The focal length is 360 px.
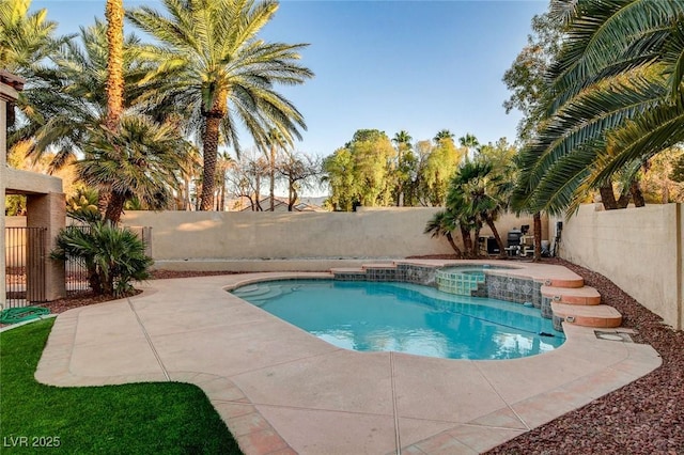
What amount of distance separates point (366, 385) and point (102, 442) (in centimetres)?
261

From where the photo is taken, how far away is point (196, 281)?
509 inches

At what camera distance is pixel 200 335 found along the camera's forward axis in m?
6.35

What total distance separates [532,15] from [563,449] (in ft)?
58.2

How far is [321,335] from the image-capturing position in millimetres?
8133

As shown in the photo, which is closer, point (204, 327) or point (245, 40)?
point (204, 327)

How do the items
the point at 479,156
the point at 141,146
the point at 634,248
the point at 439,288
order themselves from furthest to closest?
the point at 479,156 > the point at 439,288 > the point at 141,146 > the point at 634,248

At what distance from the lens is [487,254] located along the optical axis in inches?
715

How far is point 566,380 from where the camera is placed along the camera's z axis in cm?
441

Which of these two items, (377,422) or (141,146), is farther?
(141,146)

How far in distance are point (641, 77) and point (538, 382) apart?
4.25 m

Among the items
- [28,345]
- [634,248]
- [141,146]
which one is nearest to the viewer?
[28,345]

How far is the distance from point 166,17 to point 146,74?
2.31 m

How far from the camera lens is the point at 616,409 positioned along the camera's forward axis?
362 centimetres

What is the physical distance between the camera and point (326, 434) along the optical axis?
10.8ft

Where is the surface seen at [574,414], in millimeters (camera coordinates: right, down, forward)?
(2267, 1829, 3555)

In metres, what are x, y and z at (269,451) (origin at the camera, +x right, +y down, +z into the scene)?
(-0.59, 1.83, 2.97)

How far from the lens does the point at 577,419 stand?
3.47 m

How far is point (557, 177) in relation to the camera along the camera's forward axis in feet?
16.3

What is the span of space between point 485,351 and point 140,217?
15.1 meters

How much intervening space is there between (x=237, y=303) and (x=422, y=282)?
7.83m

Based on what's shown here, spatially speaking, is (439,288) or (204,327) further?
(439,288)

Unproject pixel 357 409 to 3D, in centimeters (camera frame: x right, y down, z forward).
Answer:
(16, 185, 371)
